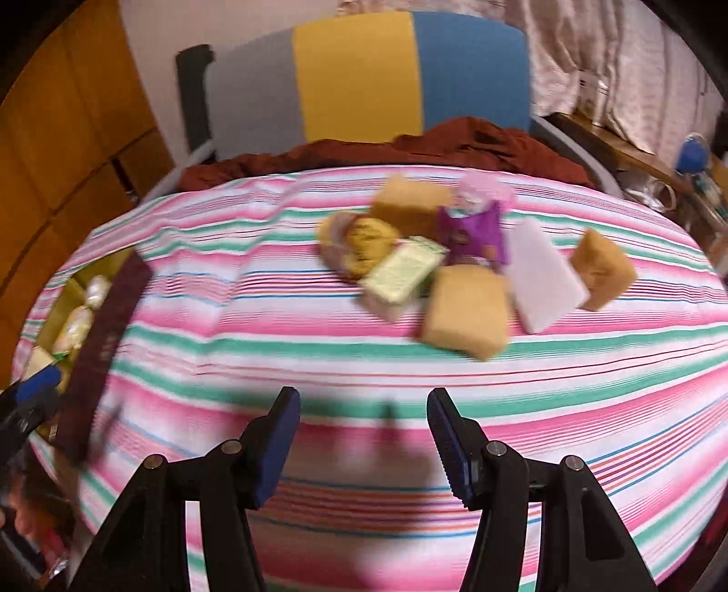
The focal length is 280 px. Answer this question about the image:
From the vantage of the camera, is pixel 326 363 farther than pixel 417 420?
Yes

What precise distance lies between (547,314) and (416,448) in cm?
13.4

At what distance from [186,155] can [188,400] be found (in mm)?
1445

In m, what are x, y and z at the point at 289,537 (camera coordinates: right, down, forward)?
(-0.043, 0.130, 0.125)

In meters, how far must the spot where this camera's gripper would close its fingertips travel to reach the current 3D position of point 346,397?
0.051

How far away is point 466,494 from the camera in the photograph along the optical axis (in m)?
0.063

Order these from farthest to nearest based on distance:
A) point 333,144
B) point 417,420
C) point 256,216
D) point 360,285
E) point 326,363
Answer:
point 333,144
point 256,216
point 360,285
point 326,363
point 417,420

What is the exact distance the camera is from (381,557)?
0.114 m

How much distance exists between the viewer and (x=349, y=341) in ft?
0.663

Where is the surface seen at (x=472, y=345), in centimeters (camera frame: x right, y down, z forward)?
(7.1, 1.7, 17.1)

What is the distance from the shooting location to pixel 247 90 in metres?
0.626

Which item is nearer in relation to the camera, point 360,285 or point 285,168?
point 360,285

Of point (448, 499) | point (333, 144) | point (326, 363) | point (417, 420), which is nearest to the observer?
point (448, 499)

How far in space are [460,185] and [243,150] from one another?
84.6 cm

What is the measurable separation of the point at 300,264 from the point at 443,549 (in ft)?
0.828

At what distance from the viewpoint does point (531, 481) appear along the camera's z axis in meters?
0.062

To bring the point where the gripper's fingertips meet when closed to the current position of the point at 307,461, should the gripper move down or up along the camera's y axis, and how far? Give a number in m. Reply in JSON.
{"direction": "down", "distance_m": 0.051}

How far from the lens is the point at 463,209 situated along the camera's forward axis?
11.16 inches

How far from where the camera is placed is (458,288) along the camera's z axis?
0.600 ft

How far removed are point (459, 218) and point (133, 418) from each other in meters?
0.326

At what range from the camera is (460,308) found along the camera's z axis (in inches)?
6.86

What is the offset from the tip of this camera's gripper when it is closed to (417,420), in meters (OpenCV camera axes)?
(0.033, 0.026, 0.035)

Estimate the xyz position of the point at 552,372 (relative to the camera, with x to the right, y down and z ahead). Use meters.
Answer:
(0.139, 0.040, 0.169)

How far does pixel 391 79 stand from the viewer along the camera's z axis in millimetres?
583

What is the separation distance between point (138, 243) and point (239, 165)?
0.864ft

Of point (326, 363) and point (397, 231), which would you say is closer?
point (326, 363)

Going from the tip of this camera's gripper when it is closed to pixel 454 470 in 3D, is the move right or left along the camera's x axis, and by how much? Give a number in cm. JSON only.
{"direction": "right", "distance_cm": 2.7}
